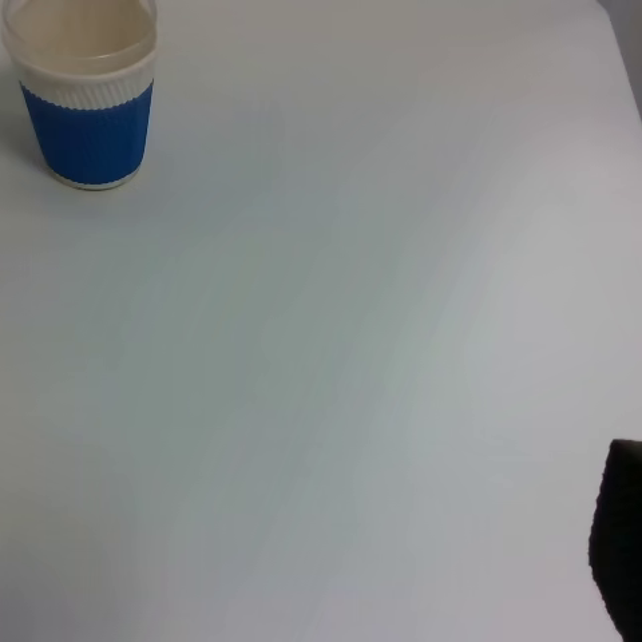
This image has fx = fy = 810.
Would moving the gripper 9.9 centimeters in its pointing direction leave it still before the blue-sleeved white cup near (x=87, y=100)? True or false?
true
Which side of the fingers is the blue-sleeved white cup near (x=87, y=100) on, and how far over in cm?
left 6 centimeters
